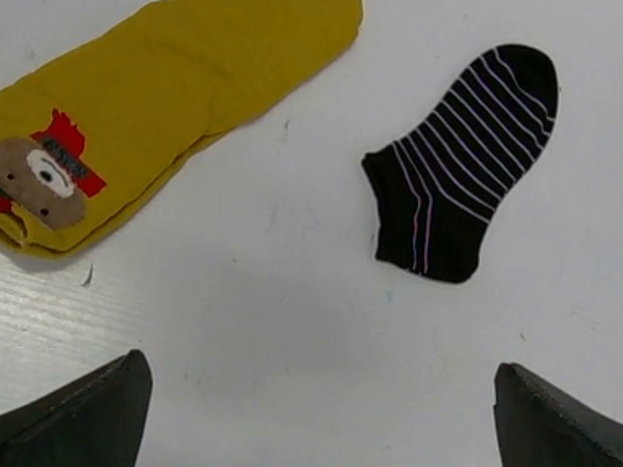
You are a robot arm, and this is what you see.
Q: Which of the spot at pixel (446, 183) and the spot at pixel (0, 342) is the camera farther from? Tell me briefly.
A: Looks like the spot at pixel (446, 183).
Q: How far is the spot at pixel (594, 373) from where the picture was taken, in inches? A rough figure will do. Answer in a sentence.
A: The spot at pixel (594, 373) sits about 17 inches away.
Q: Where along the depth axis is the spot at pixel (350, 357), counting from the camera, in inches? A rough figure will do. Tell me briefly.
A: Roughly 15 inches.
Q: Report the depth value at the spot at pixel (196, 248). (in inches) A rough figure will do. Tell me briefly.
A: Maybe 14 inches.
Q: How far is the spot at pixel (360, 283) from me, looking through this camera, in inches? A rough figure will do. Tell me briefly.
A: Around 15 inches.
Q: How far is the spot at pixel (319, 309) away from the spot at pixel (594, 373), in inches? A rough figure will do. Tell me briefly.
A: Roughly 8 inches in a straight line.
Q: Depth estimate for the spot at pixel (319, 309), please. (in inches) A rough figure will do. Tell me briefly.
A: Roughly 15 inches.
